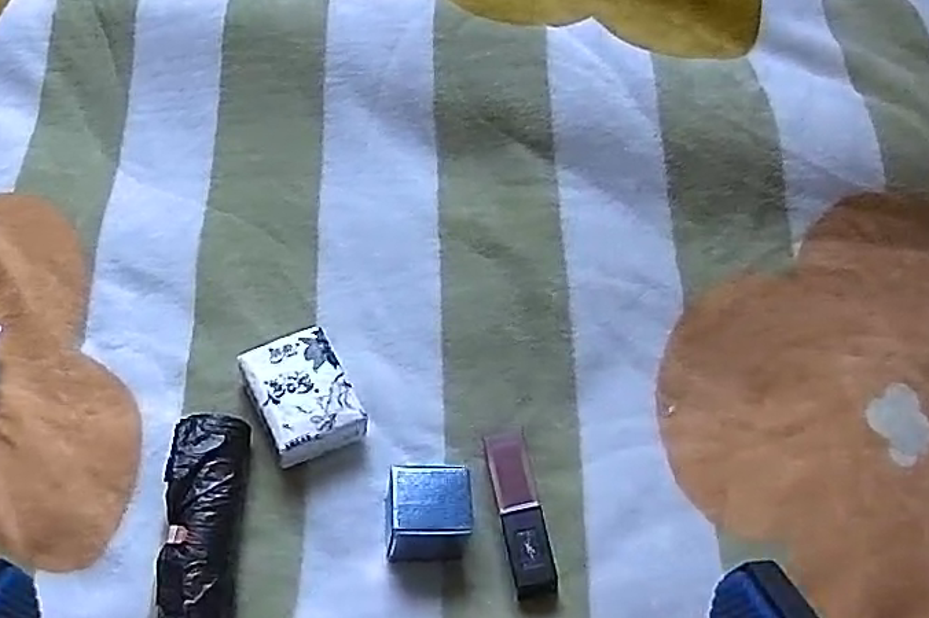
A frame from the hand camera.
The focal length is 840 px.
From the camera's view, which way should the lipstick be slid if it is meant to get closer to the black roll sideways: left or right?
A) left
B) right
A
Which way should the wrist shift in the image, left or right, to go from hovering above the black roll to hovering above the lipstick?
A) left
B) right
B
